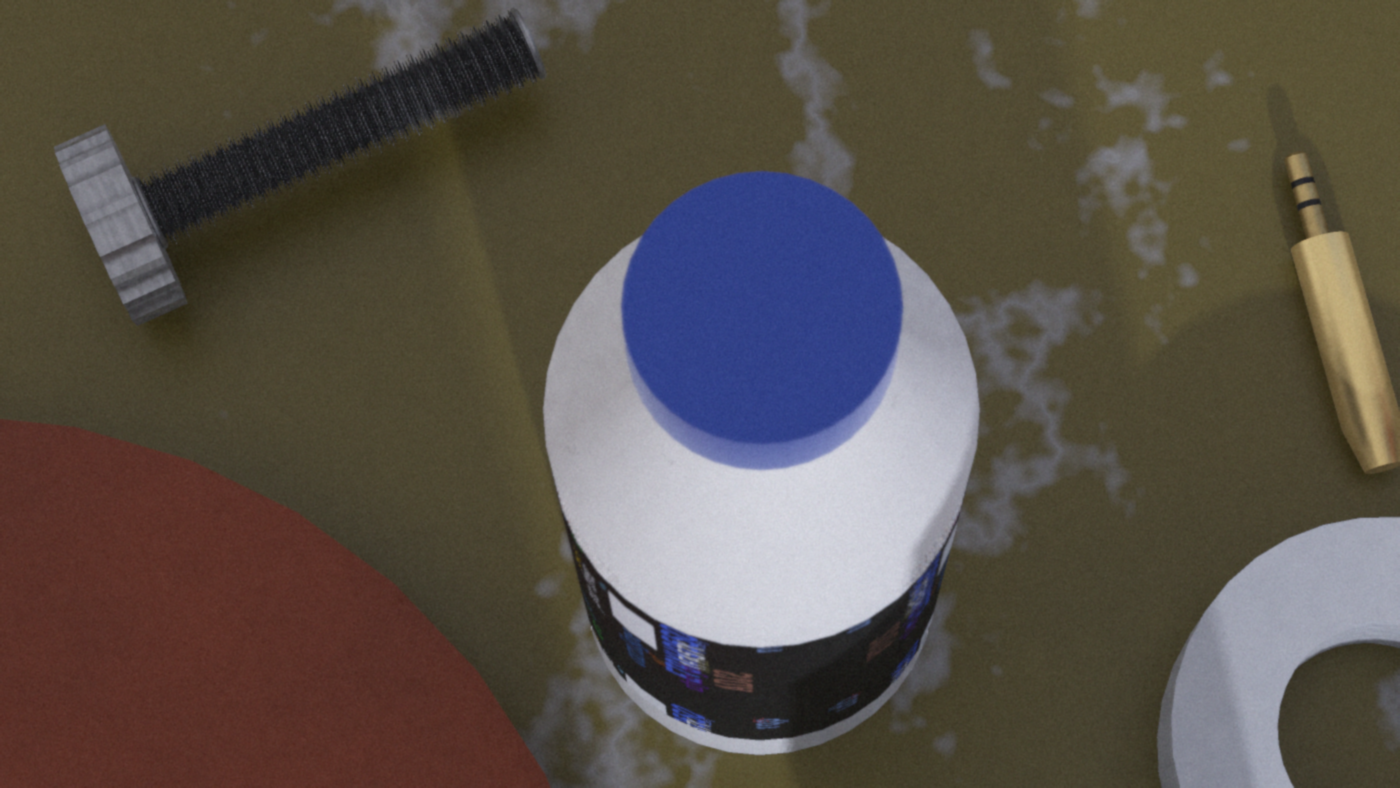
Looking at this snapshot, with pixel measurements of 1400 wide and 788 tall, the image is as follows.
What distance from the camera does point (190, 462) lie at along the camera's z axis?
1.764 feet

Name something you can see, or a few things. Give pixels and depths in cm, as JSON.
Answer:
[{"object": "bottle", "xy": [761, 461], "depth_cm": 40.3}, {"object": "plug", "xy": [1344, 329], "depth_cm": 55.0}]

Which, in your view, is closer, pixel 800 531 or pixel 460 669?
pixel 800 531

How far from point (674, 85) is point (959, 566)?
0.09 meters

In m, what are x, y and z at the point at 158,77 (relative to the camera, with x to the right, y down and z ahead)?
(-0.082, -0.048, 0.571)

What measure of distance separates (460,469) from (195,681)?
0.05 meters

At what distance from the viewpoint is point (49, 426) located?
539mm

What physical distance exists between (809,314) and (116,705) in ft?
0.59

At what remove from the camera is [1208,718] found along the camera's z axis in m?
0.53

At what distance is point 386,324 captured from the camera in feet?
1.84

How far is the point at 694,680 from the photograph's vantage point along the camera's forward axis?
0.49 metres

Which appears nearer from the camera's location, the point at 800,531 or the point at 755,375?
the point at 755,375

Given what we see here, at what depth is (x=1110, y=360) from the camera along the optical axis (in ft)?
1.83

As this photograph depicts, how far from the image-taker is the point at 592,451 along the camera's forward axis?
0.43 metres

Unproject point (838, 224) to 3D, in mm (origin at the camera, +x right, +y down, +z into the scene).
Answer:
(15, -18, 400)

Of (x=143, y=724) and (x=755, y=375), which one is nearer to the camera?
(x=755, y=375)

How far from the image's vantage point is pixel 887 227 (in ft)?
1.85
